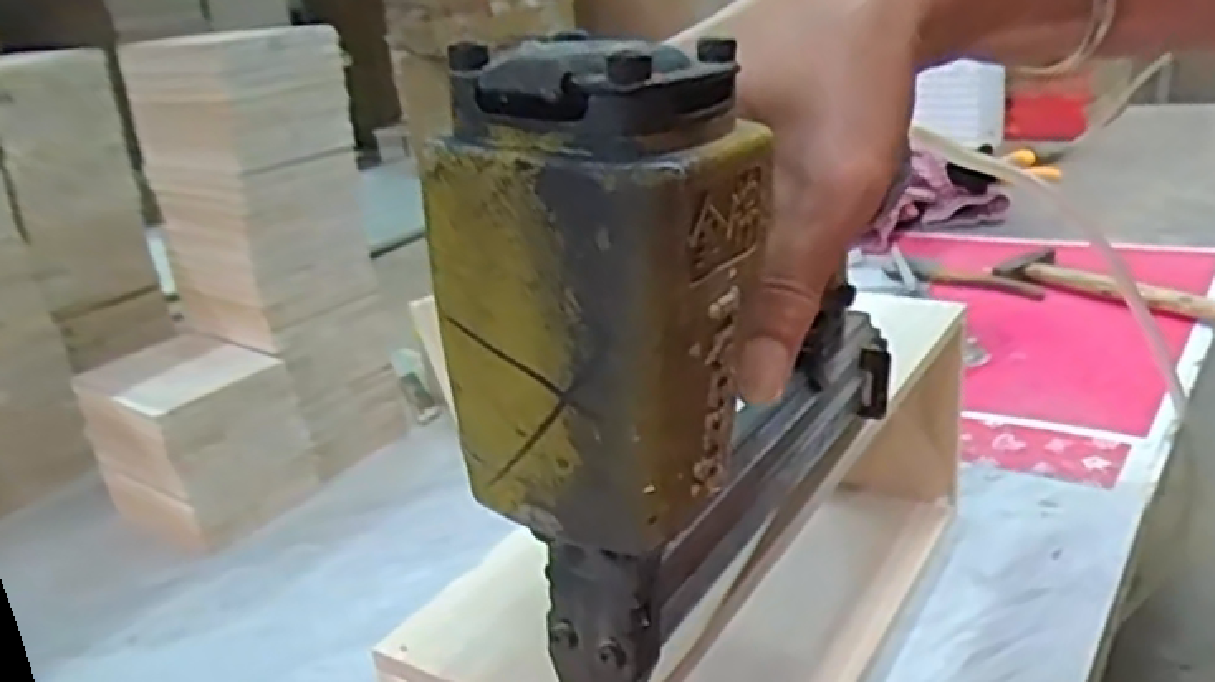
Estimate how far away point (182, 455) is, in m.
0.594
